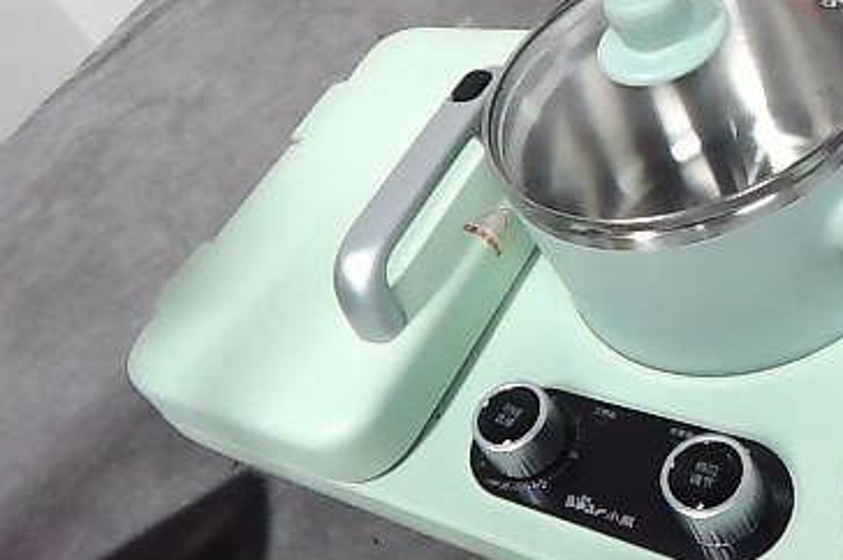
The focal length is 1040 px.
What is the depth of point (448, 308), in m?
0.446
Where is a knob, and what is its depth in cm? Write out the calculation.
Position in the image: (519, 429)
Endpoints: (486, 395), (553, 462)
Size in pixels = √((553 − 486)² + (462 − 395)²) = 95 px
Actual size ≈ 3.9 cm
Distance = focal length × actual size ÷ size in pixels = 1040 × 3.9 ÷ 95 = 42.7 cm
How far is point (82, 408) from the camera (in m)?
0.631
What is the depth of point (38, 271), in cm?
74.9
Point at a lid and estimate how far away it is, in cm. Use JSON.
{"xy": [709, 79], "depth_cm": 36.5}
